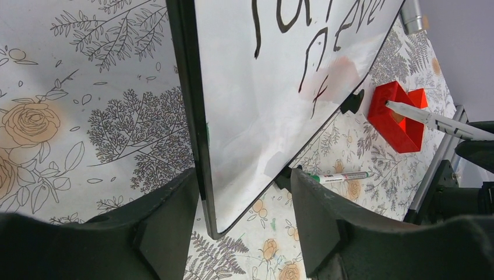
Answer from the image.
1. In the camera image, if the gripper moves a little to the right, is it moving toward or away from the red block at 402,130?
toward
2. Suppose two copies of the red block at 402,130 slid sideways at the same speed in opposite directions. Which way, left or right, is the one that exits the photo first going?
right
